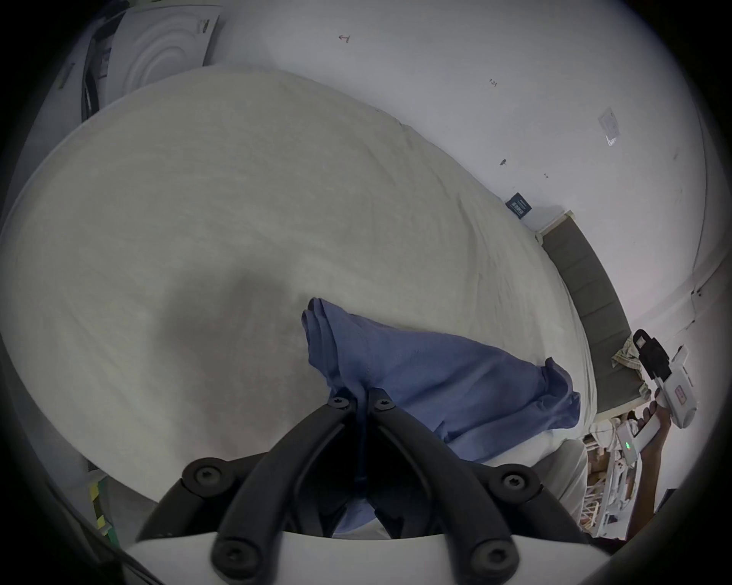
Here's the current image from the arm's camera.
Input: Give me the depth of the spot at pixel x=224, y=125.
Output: 23.5 centimeters
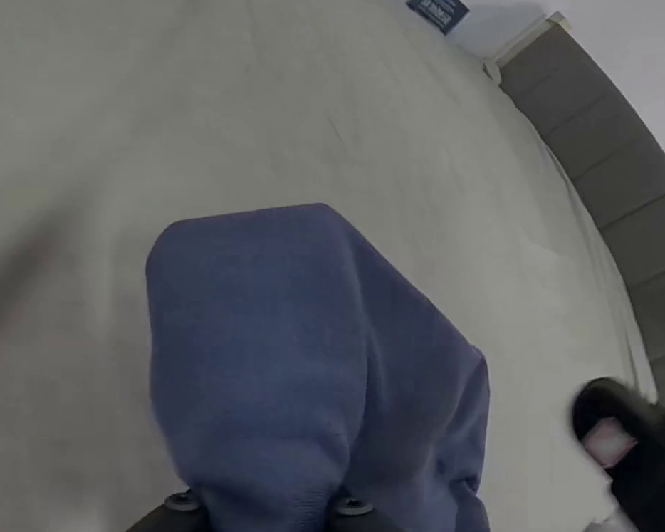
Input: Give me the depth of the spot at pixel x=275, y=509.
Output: 8.2 centimeters
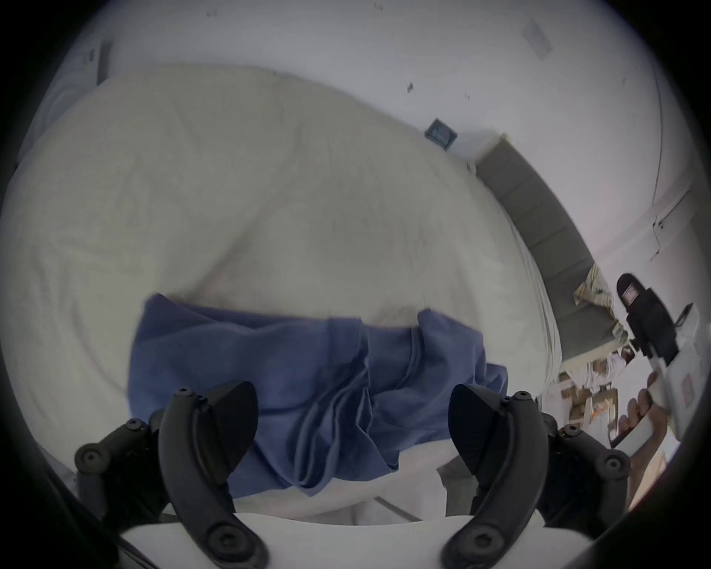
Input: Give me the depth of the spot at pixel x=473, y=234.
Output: 50.5 centimeters
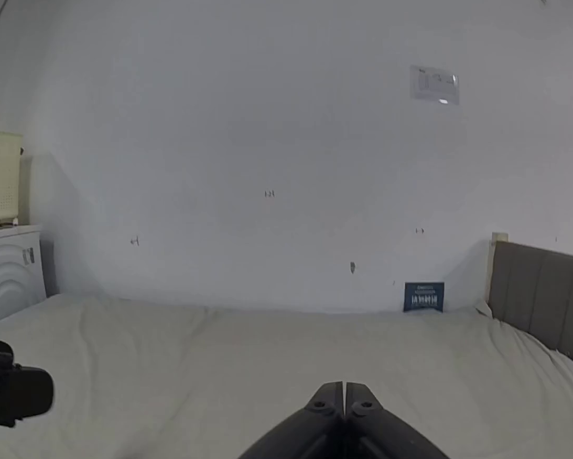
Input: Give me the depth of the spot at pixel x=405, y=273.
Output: 112.5 centimeters
